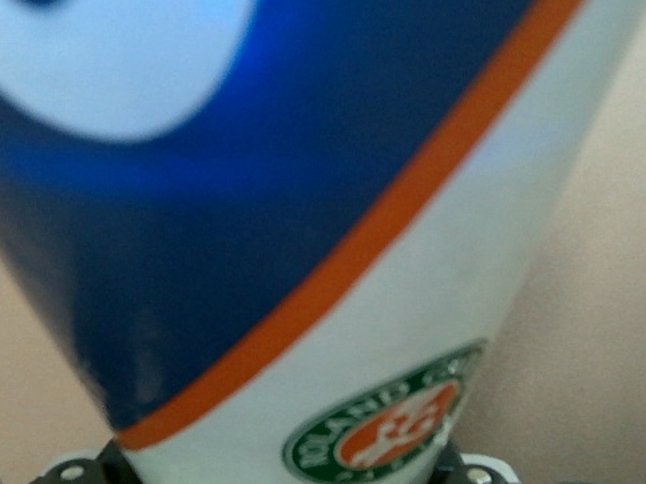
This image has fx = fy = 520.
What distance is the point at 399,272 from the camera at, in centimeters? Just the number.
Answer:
6.8
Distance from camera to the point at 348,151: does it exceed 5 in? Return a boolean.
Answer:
false
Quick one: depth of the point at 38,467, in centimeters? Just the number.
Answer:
16.7
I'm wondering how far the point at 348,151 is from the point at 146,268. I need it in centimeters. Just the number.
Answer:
3.0
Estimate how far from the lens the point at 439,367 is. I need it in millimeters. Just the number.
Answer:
84
